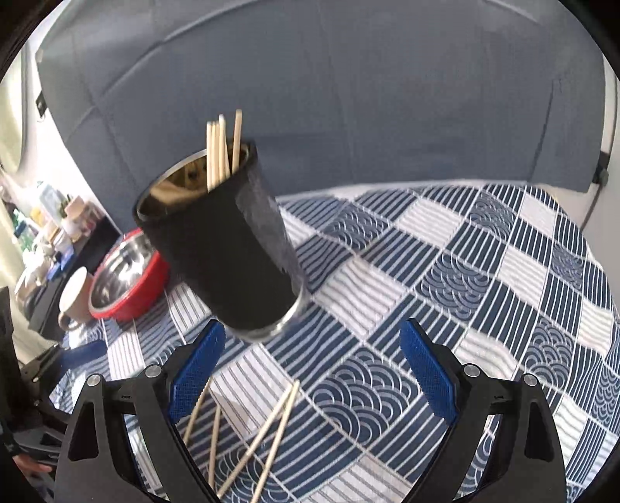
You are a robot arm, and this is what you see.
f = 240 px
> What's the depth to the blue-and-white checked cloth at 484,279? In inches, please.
About 8.5 inches
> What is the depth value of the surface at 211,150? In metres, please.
About 0.183 metres
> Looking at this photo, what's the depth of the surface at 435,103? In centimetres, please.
About 23.6 centimetres
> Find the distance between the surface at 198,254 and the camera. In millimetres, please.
About 146 millimetres
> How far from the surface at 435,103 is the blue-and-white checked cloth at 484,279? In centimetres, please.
About 23.4 centimetres
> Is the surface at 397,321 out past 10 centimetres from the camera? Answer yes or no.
Yes
